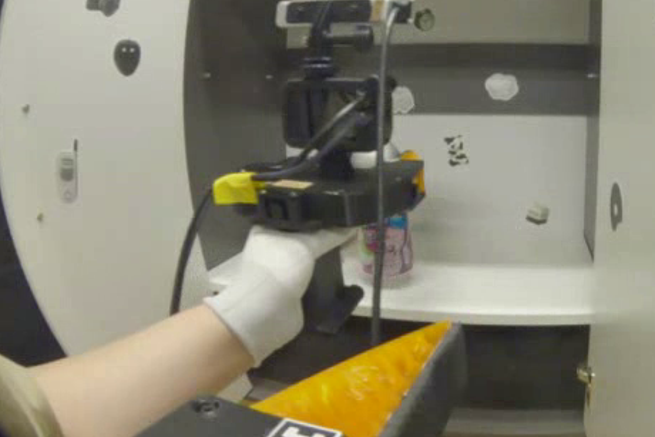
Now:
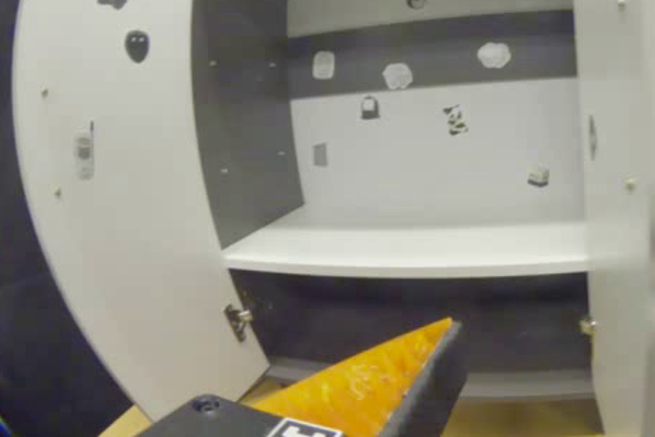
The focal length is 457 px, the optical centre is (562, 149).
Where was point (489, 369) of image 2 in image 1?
[477, 405]
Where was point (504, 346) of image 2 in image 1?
[495, 386]
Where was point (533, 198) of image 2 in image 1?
[531, 236]
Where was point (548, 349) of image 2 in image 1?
[541, 389]
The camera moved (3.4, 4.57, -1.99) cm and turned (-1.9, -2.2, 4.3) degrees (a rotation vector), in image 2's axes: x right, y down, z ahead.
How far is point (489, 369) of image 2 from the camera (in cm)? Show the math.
In image 1: (477, 405)
Lens distortion: too large to triangulate
Depth by eye ≈ 59.1 cm
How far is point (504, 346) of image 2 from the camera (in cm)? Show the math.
In image 1: (495, 386)
Lens distortion: too large to triangulate
Depth by eye ≈ 65.0 cm
